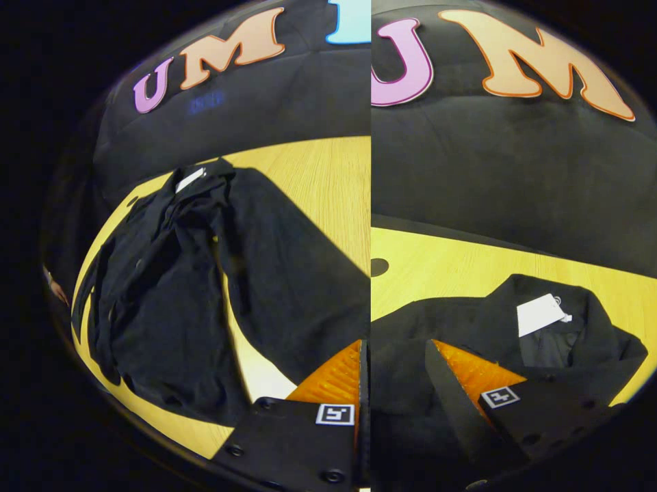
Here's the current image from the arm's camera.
The wall at (521, 178) and the table at (465, 265): distance in centimeters?

21.6

The surface at (420, 292) and the surface at (534, 186): distance in centimeters?

30.5

The surface at (493, 154) and the surface at (491, 230): distance in centimeters?

16.9

The surface at (295, 270) and the surface at (474, 225): distance in centimeters?

36.9

